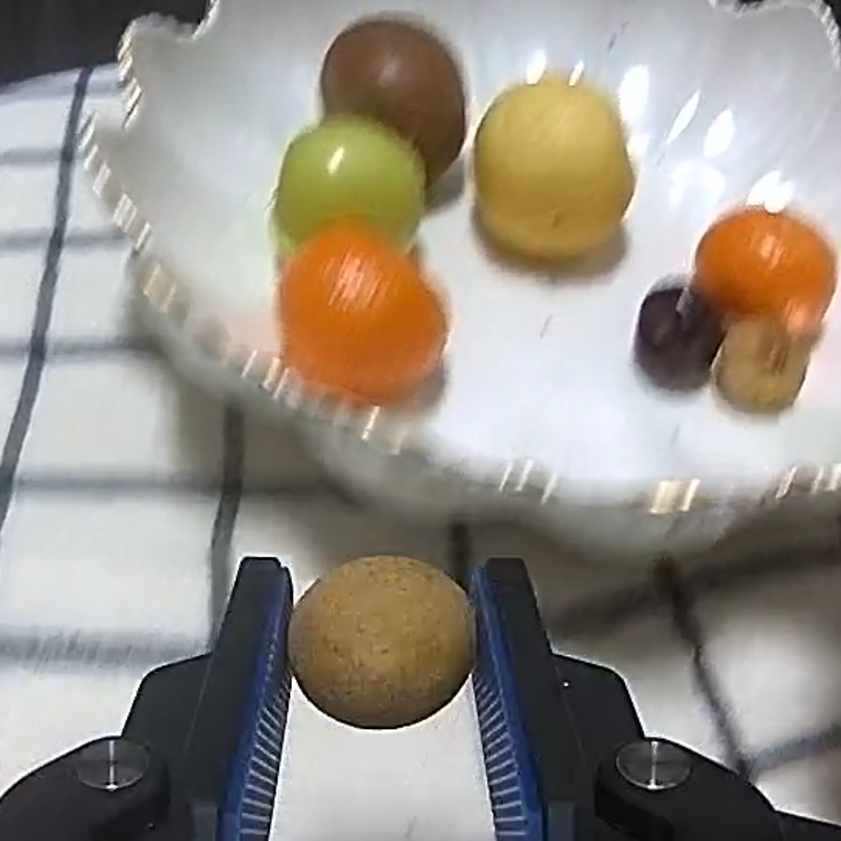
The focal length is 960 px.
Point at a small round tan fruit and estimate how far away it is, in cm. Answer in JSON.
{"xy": [377, 630], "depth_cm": 10.6}
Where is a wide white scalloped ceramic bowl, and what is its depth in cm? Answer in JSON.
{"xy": [740, 104], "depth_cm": 35.2}
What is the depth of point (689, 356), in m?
0.265
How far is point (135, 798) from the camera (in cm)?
7.0
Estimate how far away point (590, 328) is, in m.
0.292
